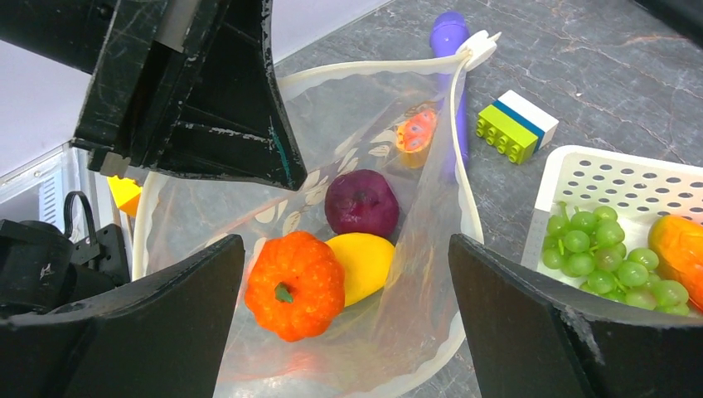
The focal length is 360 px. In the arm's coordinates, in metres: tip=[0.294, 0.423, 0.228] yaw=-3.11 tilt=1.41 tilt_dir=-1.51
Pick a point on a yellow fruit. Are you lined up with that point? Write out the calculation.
Yellow fruit: pixel (362, 250)
Where the gripper would land if lowered straight down: (394, 330)
Gap right in the picture ≈ -0.018 m
Gap up in the picture ≈ 0.057 m
Picture right, in the arm's axes = (cos(yaw), sin(yaw)) = (cos(-3.11), sin(-3.11)) = (-1.000, -0.032)
Picture up, in the arm's axes = (-sin(yaw), cos(yaw)) = (0.032, -1.000)
Move = gap right × picture right + gap up × picture up = -0.018 × (-1.000, -0.032) + 0.057 × (0.032, -1.000) = (0.020, -0.056) m
Target = tip + move = (0.294, 0.423) + (0.020, -0.056) = (0.314, 0.367) m
Distance to move = √(0.020² + (-0.056)²) = 0.059 m
Lined up (within 0.02 m)? 0.059 ≥ 0.02, so no
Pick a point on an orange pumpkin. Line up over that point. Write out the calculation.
Orange pumpkin: pixel (293, 294)
Where the gripper would land if lowered straight down: (394, 330)
Gap right in the picture ≈ -0.064 m
Gap up in the picture ≈ 0.010 m
Picture right, in the arm's axes = (cos(yaw), sin(yaw)) = (cos(-3.11), sin(-3.11)) = (-1.000, -0.032)
Picture up, in the arm's axes = (-sin(yaw), cos(yaw)) = (0.032, -1.000)
Move = gap right × picture right + gap up × picture up = -0.064 × (-1.000, -0.032) + 0.010 × (0.032, -1.000) = (0.064, -0.008) m
Target = tip + move = (0.294, 0.423) + (0.064, -0.008) = (0.358, 0.415) m
Distance to move = √(0.064² + (-0.008)²) = 0.064 m
Lined up before moving (within 0.02 m)? 0.064 ≥ 0.02, so no
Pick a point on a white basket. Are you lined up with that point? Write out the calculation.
White basket: pixel (650, 188)
Where the gripper would land if lowered straight down: (394, 330)
Gap right in the picture ≈ 0.218 m
Gap up in the picture ≈ 0.090 m
Picture right, in the arm's axes = (cos(yaw), sin(yaw)) = (cos(-3.11), sin(-3.11)) = (-1.000, -0.032)
Picture up, in the arm's axes = (-sin(yaw), cos(yaw)) = (0.032, -1.000)
Move = gap right × picture right + gap up × picture up = 0.218 × (-1.000, -0.032) + 0.090 × (0.032, -1.000) = (-0.215, -0.097) m
Target = tip + move = (0.294, 0.423) + (-0.215, -0.097) = (0.079, 0.326) m
Distance to move = √((-0.215)² + (-0.097)²) = 0.236 m
Lined up (within 0.02 m)? 0.236 ≥ 0.02, so no
